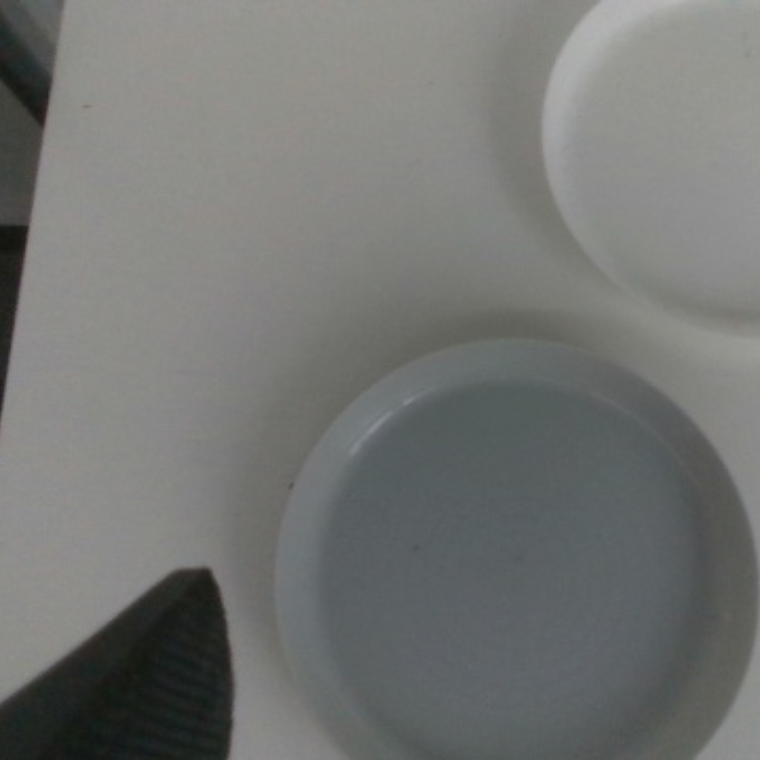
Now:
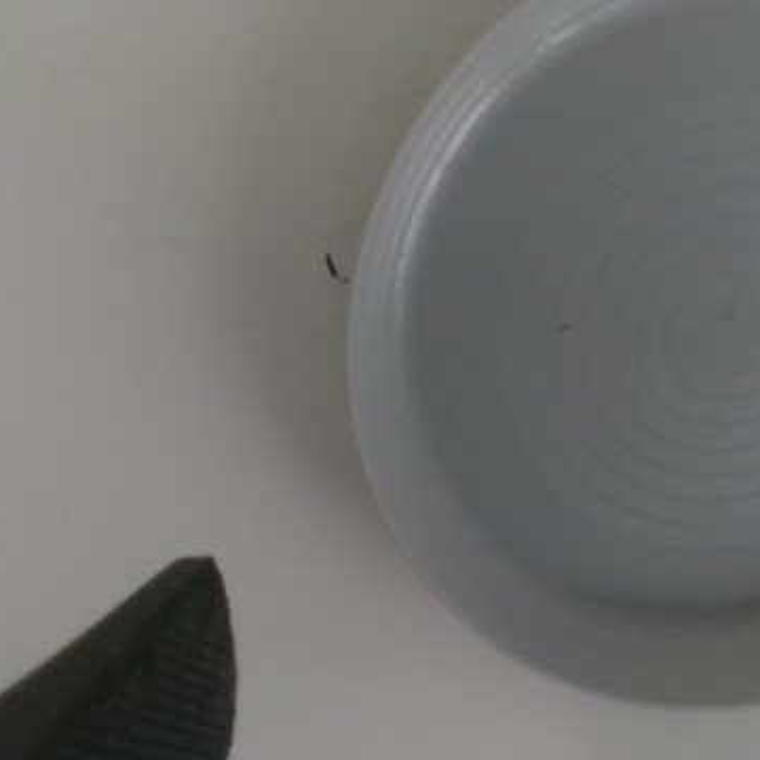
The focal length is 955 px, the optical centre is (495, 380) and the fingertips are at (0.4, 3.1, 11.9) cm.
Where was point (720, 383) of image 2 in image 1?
[509, 600]
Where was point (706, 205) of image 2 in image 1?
[507, 491]
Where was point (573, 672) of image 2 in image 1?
out of view
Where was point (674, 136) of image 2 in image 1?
[491, 451]
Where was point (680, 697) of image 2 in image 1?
out of view
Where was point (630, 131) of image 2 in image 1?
[465, 445]
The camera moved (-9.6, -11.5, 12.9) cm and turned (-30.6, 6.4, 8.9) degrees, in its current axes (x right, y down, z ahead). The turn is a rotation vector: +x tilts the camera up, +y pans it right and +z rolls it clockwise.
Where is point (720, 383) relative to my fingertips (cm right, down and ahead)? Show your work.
In image 1: (509, 600)
Lens distortion: small
With the camera's turn undone = (509, 600) rotated by (30.6, -6.4, -8.9) degrees = (393, 82)
Disparity in x = 393 - 720 = -327 px
Pixels from centre = 393 - 495 = -102 px
Depth = (focal length * move right - pixels from centre * move ahead) / disparity = (955 * (-9.6) - (-102) * 12.9) / (-327) = (-9168 - (-1315.8)) / (-327) = -7852.2 / (-327) = 24.0 cm
Right of the camera = (x - centre x) * depth / focal length = (720 - 495) * 24.0 / 955 = 5.7 cm
Down from the camera = (y - centre y) * depth / focal length = (383 - 380) * 24.0 / 955 = 0.1 cm
From the fingertips = (right, down, depth) - fingertips = (5.7, 0.1, 24.0) - (0.4, 3.1, 11.9) = (5.3, -3.0, 12.1) cm
Between the fingers? no
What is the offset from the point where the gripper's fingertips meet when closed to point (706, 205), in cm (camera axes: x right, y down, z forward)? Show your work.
In image 1: (507, 491)
Lens distortion: small
With the camera's turn undone = (507, 491) rotated by (30.6, -6.4, -8.9) degrees = (370, -38)
Disparity in x = 370 - 706 = -336 px
Pixels from centre = 370 - 495 = -125 px
Depth = (focal length * move right - pixels from centre * move ahead) / disparity = (955 * (-9.6) - (-125) * 12.9) / (-336) = (-9168 - (-1612.5)) / (-336) = -7555.5 / (-336) = 22.5 cm
Right of the camera = (x - centre x) * depth / focal length = (706 - 495) * 22.5 / 955 = 5.0 cm
Down from the camera = (y - centre y) * depth / focal length = (205 - 380) * 22.5 / 955 = -4.1 cm
From the fingertips = (right, down, depth) - fingertips = (5.0, -4.1, 22.5) - (0.4, 3.1, 11.9) = (4.6, -7.2, 10.6) cm
Between the fingers? no
